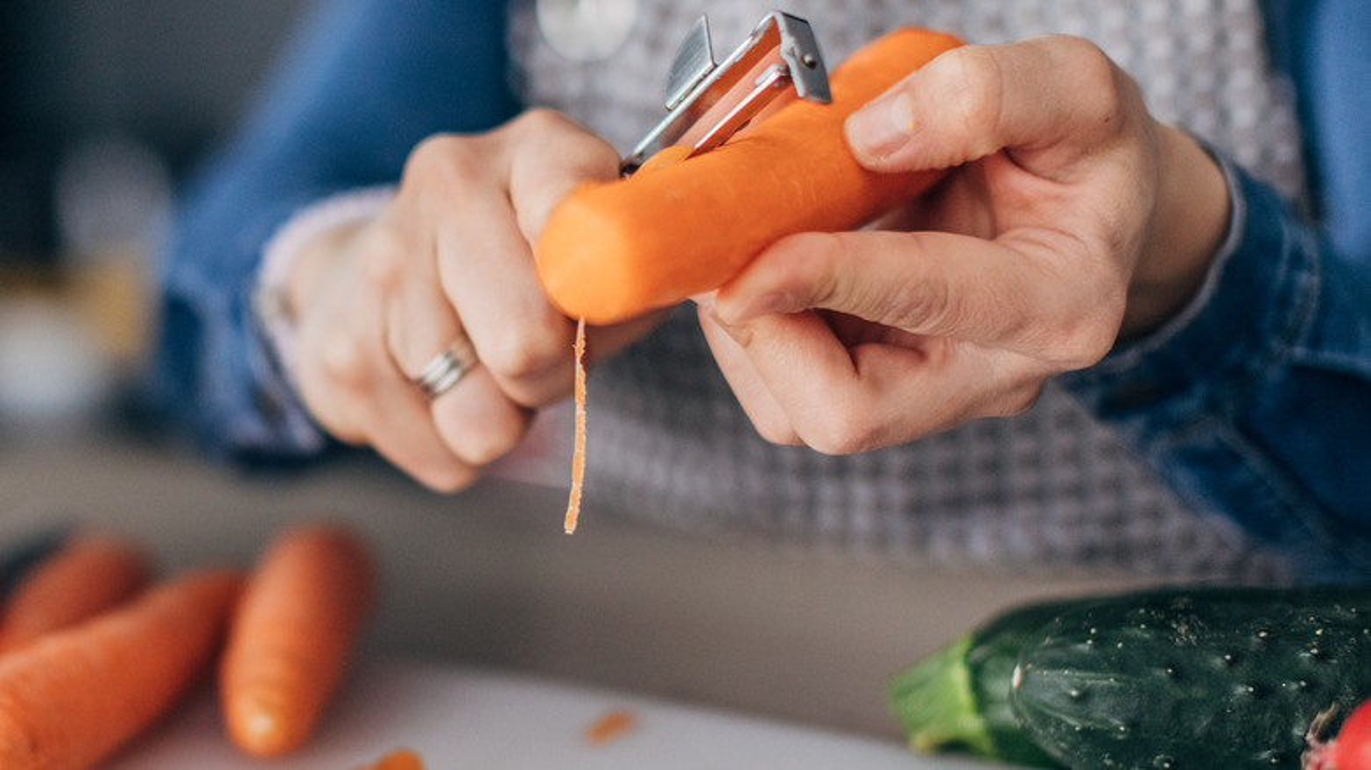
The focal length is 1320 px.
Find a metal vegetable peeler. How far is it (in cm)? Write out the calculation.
Position in the image: (733, 85)
Edges: (621, 164), (812, 37)
Apparent size = sqrt((812 - 621)^2 + (164 - 37)^2) = 229 px
Physical size ≈ 5.0 cm
Depth = focal length * physical size / apparent size = 1320 * 5.0 / 229 = 28.8 cm
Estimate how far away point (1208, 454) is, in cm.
39.5
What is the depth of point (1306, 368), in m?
0.377
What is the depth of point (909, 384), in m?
0.294
